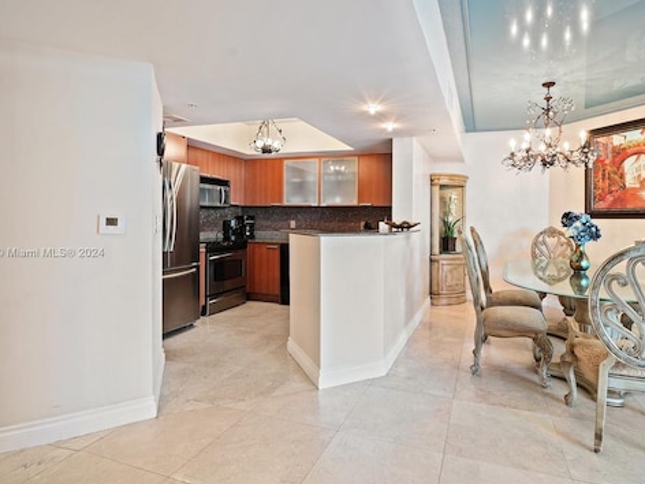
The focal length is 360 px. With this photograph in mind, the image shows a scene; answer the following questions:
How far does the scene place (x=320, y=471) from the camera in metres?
1.71

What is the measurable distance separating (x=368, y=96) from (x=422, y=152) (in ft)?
6.74

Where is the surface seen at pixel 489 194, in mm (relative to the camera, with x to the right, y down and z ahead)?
(2516, -698, 5139)

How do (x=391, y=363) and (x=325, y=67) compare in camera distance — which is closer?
(x=325, y=67)

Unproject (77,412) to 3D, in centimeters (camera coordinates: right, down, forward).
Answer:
(-136, 97, 220)

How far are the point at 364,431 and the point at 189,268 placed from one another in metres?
2.87

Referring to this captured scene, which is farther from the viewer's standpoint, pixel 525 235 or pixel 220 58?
pixel 525 235

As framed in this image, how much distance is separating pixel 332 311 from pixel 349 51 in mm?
1684

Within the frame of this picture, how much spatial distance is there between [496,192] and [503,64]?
2383 millimetres

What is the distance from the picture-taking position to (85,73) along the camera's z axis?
2229 millimetres

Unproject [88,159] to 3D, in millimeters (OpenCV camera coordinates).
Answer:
(-1295, -460, 2241)

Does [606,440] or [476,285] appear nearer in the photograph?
[606,440]

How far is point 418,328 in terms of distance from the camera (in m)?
3.96

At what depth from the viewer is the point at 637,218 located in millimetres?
3829

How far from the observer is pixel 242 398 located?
2520 mm

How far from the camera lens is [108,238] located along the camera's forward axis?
2287 mm

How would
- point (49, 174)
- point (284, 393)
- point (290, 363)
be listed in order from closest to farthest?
point (49, 174) < point (284, 393) < point (290, 363)

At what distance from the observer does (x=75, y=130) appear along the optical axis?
7.26 ft

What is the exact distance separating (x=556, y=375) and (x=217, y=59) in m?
3.23

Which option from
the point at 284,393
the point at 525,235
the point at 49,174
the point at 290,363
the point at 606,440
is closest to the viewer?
the point at 606,440

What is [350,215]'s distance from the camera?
5.72 meters

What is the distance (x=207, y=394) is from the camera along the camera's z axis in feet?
8.58

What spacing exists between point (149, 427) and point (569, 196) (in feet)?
17.3
